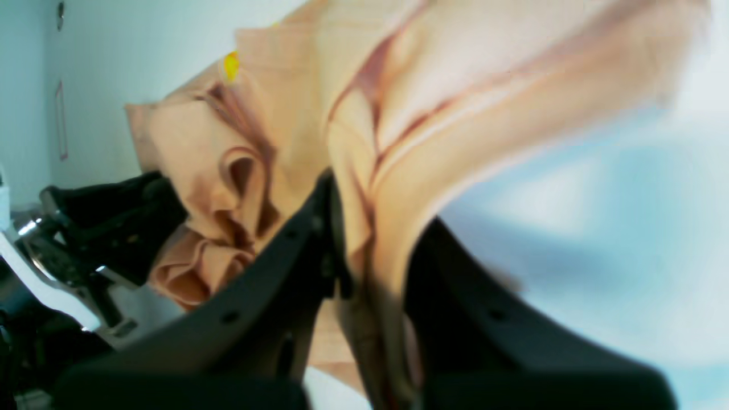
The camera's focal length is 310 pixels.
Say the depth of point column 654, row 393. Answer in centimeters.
3.7 cm or so.
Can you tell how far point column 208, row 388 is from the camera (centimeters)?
Point column 208, row 388 sits about 3.7 cm away.
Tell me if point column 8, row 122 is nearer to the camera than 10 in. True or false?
False
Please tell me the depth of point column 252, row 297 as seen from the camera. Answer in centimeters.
Looks like 6.2 cm.
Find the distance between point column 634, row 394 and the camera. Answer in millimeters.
I'd say 37 mm.
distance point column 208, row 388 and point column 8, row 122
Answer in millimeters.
~763 mm
